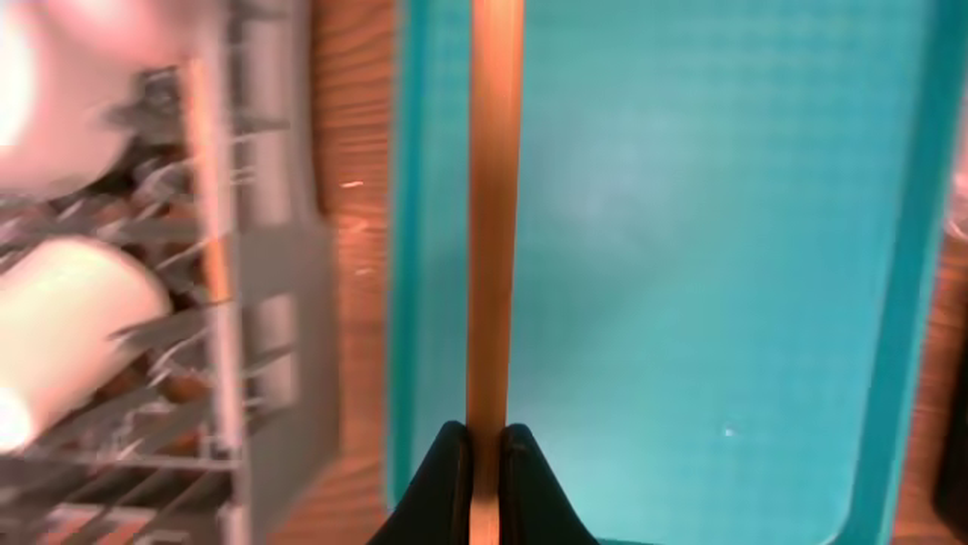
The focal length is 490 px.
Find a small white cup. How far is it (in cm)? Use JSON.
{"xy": [65, 84], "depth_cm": 22.3}
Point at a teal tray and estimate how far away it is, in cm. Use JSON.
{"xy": [737, 133], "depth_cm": 28.4}
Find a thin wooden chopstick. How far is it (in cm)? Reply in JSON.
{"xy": [499, 189], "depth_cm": 8.0}
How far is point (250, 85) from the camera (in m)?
0.23
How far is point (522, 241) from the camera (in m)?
0.30
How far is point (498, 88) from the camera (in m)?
0.07
